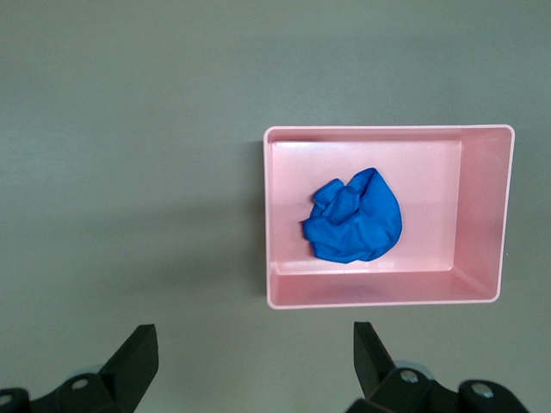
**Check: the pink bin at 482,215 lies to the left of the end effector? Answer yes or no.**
No.

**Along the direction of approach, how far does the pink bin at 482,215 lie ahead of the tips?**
0.321 m or so.

